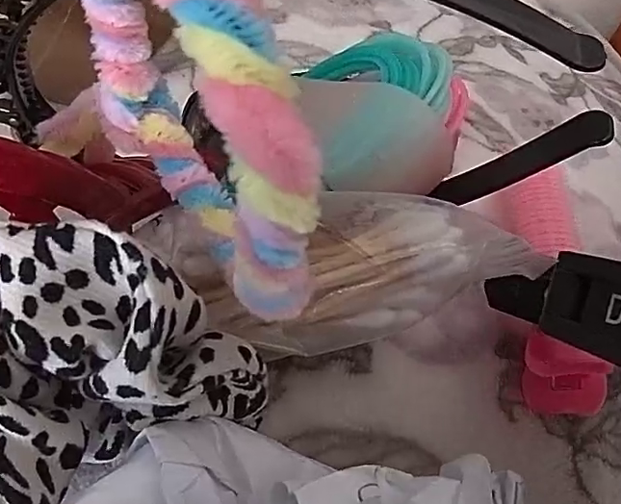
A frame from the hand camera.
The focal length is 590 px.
Could you figure out which of the leopard scrunchie at (64,369) and the surface at (403,306) is farther away? -> the surface at (403,306)
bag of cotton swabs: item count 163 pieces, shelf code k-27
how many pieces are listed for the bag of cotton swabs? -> it's listed as 163 pieces.
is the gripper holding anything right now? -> nothing that i can clearly see
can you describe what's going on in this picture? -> it's a cluttered marble-patterned surface covered with small personal items. there's a fuzzy pastel striped loop, a black and white spotted fabric piece, a clear bag of cotton swabs, some teal bands and a pink plastic item. a few black parts reach in from the right, and there's something shiny and red on the left.
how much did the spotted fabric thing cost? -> can't tell from the photo
Roughly how far is the surface at (525,355) from the leopard scrunchie at (64,369) in the actual scene? -> 5.7 in
